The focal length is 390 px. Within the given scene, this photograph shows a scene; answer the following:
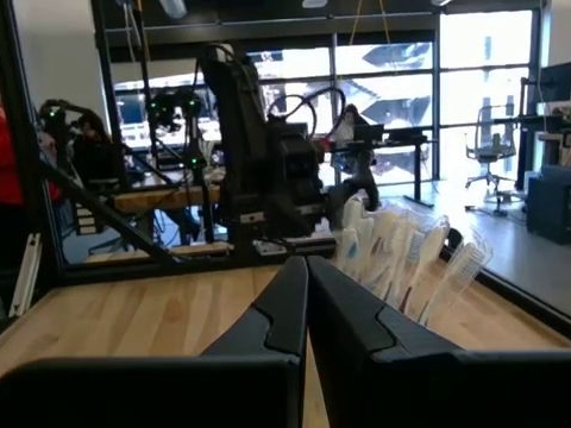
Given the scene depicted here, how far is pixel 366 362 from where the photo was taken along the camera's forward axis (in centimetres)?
6.1

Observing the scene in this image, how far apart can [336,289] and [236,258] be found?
0.67m

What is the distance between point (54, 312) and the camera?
601 millimetres

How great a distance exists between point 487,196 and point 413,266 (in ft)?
13.41

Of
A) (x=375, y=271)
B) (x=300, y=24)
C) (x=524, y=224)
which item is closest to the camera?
(x=375, y=271)

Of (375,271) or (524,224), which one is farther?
(524,224)

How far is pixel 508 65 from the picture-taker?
13.708 feet

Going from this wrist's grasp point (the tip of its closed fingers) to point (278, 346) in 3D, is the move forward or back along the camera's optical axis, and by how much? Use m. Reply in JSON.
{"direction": "back", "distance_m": 0.049}

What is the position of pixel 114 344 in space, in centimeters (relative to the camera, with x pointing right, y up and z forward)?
(-22.2, -16.9, 49.6)

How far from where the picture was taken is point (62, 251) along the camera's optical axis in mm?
702

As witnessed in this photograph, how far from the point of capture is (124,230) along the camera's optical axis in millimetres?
699

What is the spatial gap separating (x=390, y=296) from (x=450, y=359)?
0.30 meters

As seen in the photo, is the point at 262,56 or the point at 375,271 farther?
the point at 262,56

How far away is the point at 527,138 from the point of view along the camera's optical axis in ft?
12.45

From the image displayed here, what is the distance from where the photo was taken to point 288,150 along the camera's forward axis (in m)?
0.49

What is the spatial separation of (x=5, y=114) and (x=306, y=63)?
383.8 centimetres

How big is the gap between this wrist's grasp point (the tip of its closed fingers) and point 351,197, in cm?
33.8

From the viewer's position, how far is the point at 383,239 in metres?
0.35

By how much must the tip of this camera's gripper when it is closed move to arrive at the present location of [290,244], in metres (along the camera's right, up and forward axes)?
(0.003, -0.044, 0.676)

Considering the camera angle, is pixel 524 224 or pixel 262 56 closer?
pixel 524 224

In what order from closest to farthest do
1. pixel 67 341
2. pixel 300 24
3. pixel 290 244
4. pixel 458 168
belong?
pixel 67 341, pixel 290 244, pixel 300 24, pixel 458 168

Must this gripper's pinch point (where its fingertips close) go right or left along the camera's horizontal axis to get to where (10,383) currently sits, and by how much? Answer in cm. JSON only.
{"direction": "left", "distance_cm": 3.2}

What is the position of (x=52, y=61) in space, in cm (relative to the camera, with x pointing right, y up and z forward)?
(-198.8, 130.7, 320.7)

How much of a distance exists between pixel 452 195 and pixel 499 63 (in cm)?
151.6

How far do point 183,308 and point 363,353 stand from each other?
0.56 meters

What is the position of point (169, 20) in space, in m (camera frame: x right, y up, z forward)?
(-1.129, 1.880, 3.689)

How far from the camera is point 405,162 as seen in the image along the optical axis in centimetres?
425.6
